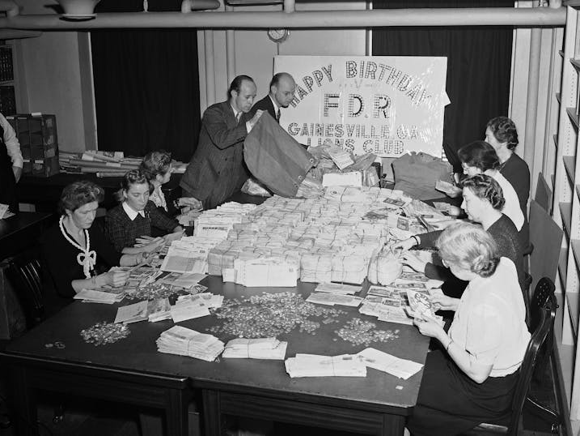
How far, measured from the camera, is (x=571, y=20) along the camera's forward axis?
20.4ft

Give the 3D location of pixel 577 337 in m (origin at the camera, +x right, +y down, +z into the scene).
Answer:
(1.82, 0.76, 4.56)

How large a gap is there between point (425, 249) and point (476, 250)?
1626 mm

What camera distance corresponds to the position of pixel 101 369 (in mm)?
3468

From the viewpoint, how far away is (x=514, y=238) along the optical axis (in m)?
4.36

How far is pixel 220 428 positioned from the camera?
11.4 ft

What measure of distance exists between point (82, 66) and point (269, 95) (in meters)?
2.98

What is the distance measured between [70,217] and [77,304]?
68 centimetres

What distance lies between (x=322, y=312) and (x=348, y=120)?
4.47 m

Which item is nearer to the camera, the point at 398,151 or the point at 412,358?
the point at 412,358

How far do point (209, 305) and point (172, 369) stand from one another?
70 centimetres

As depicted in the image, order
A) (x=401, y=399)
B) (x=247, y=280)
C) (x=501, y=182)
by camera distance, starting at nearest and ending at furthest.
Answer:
(x=401, y=399), (x=247, y=280), (x=501, y=182)

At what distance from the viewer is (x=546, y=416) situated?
15.7ft

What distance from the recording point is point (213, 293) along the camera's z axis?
433 cm

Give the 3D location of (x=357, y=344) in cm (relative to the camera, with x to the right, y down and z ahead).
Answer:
(34, 65, 366)

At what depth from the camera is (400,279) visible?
4.53 metres

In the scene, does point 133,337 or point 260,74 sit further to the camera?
point 260,74

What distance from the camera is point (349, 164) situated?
6.76m

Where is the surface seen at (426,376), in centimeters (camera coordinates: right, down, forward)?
(72, 83, 378)

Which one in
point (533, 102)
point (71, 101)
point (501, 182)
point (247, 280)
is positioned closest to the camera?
point (247, 280)

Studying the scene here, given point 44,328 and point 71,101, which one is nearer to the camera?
point 44,328

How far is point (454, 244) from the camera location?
344 centimetres

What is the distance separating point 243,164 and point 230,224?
177 centimetres
